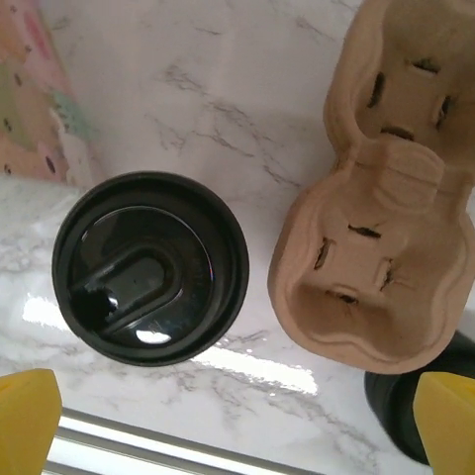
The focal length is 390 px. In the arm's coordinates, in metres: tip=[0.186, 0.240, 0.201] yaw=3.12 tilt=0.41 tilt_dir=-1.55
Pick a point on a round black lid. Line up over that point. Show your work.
Round black lid: at (149, 267)
Going straight down, the gripper lands at: (241, 313)
Offset right in the picture ≈ -0.037 m
Offset up in the picture ≈ 0.021 m
Picture right, in the arm's axes = (cos(yaw), sin(yaw)) = (cos(3.12), sin(3.12)) = (-1.000, 0.022)
Picture up, in the arm's axes = (-sin(yaw), cos(yaw)) = (-0.022, -1.000)
Move = offset right * picture right + offset up * picture up = -0.037 * (-1.000, 0.022) + 0.021 * (-0.022, -1.000) = (0.037, -0.022) m
New position = tip + move = (0.186, 0.240) + (0.037, -0.022) = (0.223, 0.218) m
Length of the move = sqrt(0.037^2 + (-0.022)^2) = 0.043 m
Lined up before the move (within 0.02 m)? 0.043 >= 0.02, so no
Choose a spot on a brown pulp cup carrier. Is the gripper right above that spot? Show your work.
Brown pulp cup carrier: at (394, 198)
Going straight down, the gripper lands at: (241, 313)
Offset right in the picture ≈ 0.080 m
Offset up in the picture ≈ 0.054 m
Picture right, in the arm's axes = (cos(yaw), sin(yaw)) = (cos(3.12), sin(3.12)) = (-1.000, 0.022)
Picture up, in the arm's axes = (-sin(yaw), cos(yaw)) = (-0.022, -1.000)
Move = offset right * picture right + offset up * picture up = 0.080 * (-1.000, 0.022) + 0.054 * (-0.022, -1.000) = (-0.081, -0.052) m
New position = tip + move = (0.186, 0.240) + (-0.081, -0.052) = (0.105, 0.188) m
Length of the move = sqrt((-0.081)^2 + (-0.052)^2) = 0.096 m
Lined up (within 0.02 m)? 0.096 >= 0.02, so no
